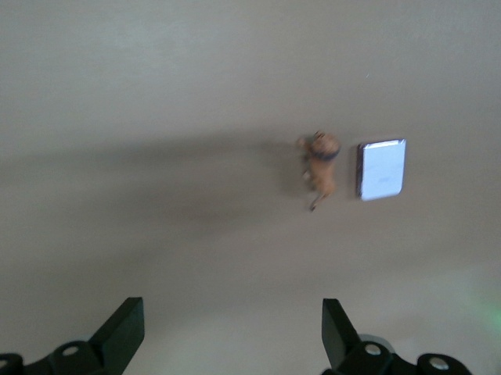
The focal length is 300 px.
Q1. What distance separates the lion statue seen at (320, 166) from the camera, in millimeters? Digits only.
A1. 406

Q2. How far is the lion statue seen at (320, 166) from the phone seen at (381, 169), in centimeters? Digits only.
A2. 12.1

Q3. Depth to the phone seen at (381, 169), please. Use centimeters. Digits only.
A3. 46.3

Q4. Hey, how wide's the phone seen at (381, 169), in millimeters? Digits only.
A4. 78

